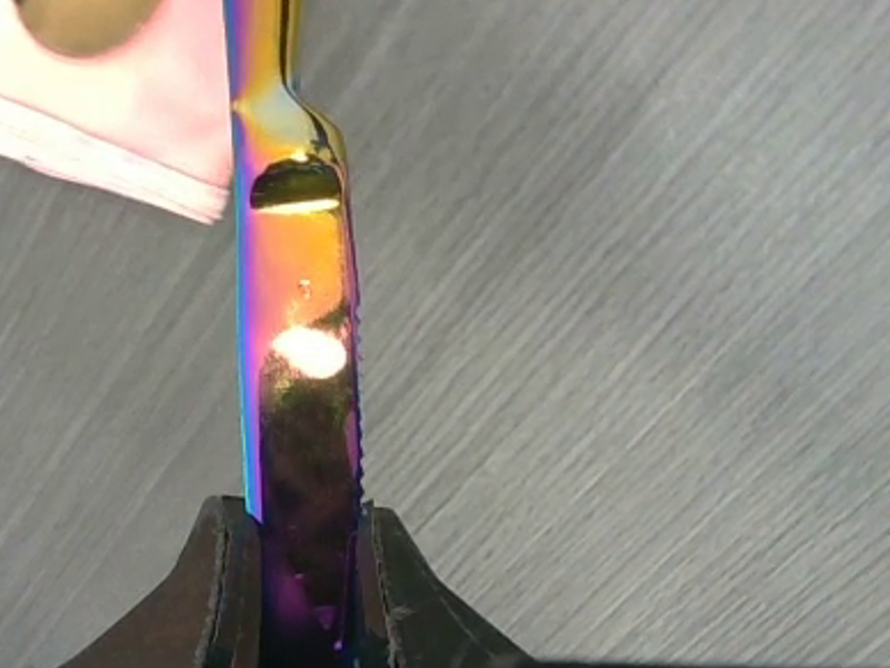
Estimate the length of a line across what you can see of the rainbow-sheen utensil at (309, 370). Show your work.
True size ≈ 1.7 cm
Edges: (242, 374), (356, 368)
Size in pixels = √((356 - 242)² + (374 - 368)²) = 114 px
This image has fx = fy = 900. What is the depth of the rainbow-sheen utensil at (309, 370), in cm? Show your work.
Distance from the camera = focal length · true size / size in pixels = 900 · 1.7 / 114 = 13.4 cm
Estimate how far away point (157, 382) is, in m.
0.276
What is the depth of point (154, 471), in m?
0.285
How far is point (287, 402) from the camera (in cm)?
13.6
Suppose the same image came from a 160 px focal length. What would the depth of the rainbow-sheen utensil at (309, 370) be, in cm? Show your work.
Distance from the camera = focal length · true size / size in pixels = 160 · 1.7 / 114 = 2.4 cm
